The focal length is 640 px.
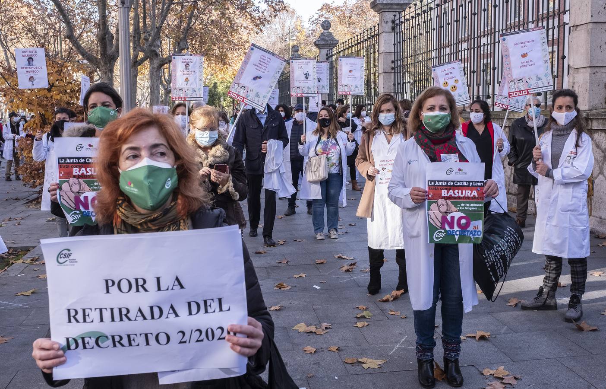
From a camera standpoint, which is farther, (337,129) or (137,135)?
(337,129)

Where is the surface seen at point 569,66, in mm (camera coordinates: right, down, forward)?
(4411, -2111, 10602)

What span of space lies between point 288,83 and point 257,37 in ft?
133

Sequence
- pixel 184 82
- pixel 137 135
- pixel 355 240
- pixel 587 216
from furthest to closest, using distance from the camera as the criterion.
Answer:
pixel 184 82, pixel 355 240, pixel 587 216, pixel 137 135

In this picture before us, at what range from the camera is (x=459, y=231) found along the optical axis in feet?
13.3

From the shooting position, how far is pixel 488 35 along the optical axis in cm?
1303

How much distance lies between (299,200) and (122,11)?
6.96 metres

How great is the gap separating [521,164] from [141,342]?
9.79 m

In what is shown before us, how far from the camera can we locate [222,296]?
211cm

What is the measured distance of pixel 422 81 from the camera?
626 inches

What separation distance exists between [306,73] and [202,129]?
8.35 metres

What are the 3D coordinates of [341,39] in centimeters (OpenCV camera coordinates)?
(370, -1479, 6141)

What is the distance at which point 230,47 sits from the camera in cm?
4156

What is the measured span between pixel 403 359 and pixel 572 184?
239cm

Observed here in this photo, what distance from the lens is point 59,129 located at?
296 inches

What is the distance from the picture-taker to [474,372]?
4.66 metres

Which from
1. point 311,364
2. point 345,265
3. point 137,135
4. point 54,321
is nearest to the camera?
point 54,321

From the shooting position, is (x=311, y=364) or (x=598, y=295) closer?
(x=311, y=364)

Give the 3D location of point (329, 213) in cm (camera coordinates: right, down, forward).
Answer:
(43, 31, 1042)

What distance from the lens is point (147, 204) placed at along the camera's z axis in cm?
232

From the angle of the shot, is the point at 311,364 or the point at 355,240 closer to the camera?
the point at 311,364

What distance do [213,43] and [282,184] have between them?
96.4 feet

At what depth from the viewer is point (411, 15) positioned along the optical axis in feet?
55.4
